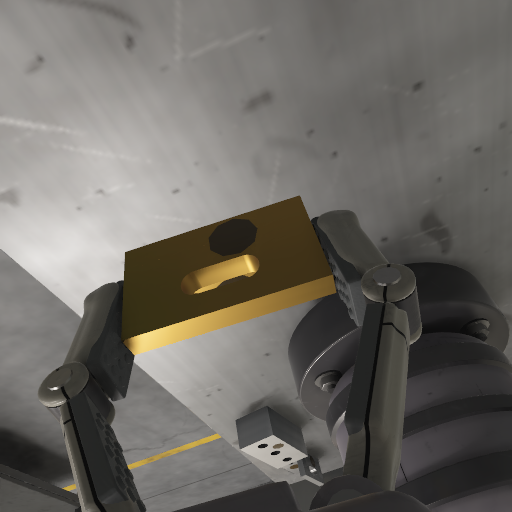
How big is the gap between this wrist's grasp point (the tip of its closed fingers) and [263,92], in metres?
0.160

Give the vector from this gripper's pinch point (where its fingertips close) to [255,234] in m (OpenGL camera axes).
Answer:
(0.009, 0.016, -0.004)

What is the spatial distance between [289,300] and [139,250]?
0.177 feet

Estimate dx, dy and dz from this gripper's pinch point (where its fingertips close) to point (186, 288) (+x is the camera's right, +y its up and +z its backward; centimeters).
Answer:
(-1.2, 0.0, -0.2)

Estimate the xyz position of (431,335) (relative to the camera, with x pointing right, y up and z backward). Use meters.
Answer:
(0.142, -0.064, -0.352)

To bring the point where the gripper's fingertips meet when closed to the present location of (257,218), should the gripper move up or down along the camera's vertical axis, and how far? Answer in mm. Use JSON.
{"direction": "up", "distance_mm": 21}

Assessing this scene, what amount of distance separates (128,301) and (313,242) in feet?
0.186

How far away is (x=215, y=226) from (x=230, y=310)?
0.033m

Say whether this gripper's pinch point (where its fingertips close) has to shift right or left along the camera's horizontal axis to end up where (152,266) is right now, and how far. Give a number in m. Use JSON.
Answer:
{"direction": "left", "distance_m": 0.023}

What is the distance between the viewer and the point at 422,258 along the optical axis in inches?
14.75

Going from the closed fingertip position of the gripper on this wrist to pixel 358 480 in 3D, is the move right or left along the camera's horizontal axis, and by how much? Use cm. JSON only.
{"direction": "right", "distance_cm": 2.4}

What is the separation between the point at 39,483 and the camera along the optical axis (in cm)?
205.1

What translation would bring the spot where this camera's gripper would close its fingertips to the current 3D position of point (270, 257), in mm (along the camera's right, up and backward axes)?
(13, 9, 4)

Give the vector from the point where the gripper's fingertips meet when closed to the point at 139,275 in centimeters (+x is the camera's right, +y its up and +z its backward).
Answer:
(-2.7, 0.4, -0.5)

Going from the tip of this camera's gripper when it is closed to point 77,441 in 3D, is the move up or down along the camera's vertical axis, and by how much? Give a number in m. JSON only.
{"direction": "down", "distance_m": 0.027}

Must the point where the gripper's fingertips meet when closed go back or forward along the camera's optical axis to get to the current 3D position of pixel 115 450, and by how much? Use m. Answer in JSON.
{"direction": "back", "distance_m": 0.037}

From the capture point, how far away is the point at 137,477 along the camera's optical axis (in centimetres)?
263.7

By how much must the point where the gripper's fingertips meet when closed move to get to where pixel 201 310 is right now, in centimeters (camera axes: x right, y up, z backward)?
(-0.6, -0.5, 1.0)

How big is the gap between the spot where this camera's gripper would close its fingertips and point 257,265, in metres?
0.012

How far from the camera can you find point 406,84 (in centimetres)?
26.2
